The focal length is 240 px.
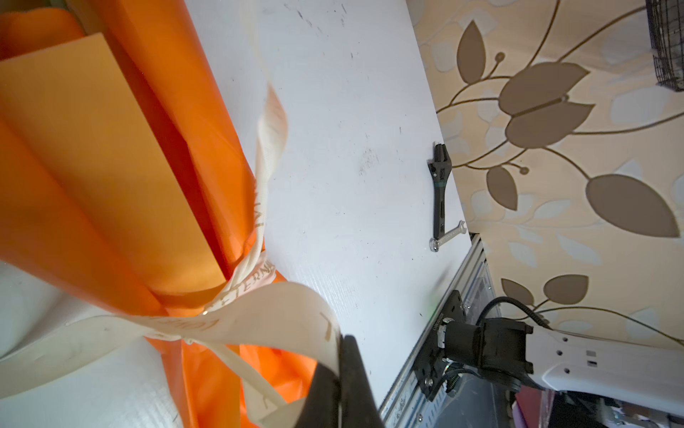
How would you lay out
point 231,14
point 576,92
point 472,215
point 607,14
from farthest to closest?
point 472,215 → point 576,92 → point 607,14 → point 231,14

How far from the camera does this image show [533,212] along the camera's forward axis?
21.74 inches

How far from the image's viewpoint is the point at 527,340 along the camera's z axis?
0.338 m

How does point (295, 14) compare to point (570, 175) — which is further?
point (570, 175)

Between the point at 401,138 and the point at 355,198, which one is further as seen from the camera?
the point at 401,138

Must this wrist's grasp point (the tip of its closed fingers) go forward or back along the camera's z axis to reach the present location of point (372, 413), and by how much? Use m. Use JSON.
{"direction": "back", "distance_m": 0.035}

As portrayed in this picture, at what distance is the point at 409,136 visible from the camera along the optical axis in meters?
0.451

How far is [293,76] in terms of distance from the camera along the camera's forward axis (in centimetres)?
28.6

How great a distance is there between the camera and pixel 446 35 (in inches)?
20.93

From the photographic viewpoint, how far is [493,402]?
580 mm

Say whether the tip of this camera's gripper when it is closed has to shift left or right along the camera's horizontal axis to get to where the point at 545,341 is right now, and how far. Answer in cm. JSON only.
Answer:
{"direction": "right", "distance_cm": 28.0}

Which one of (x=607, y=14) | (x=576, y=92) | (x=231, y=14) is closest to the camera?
(x=231, y=14)

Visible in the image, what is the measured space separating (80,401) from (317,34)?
0.401 m

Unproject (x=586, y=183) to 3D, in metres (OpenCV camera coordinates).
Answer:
(0.491, -0.057, 0.474)

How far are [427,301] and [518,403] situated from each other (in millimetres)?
432

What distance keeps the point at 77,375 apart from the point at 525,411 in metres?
0.829

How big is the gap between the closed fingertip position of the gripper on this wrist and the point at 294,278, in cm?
17.3

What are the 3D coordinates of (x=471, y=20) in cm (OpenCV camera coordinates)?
(27.2, -37.6, 49.5)

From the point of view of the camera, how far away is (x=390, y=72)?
43.2cm

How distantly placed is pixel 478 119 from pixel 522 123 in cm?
8.5

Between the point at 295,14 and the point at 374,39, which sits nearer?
the point at 295,14

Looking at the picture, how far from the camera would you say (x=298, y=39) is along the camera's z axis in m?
0.297

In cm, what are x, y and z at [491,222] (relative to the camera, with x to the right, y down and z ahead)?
(39.2, 1.9, 62.1)

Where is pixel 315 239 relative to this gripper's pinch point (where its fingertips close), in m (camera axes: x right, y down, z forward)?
(-0.029, -0.023, 0.189)

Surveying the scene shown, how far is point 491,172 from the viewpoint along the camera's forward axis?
1.891ft

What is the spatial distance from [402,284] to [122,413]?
0.338 meters

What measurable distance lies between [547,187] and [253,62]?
61.2 cm
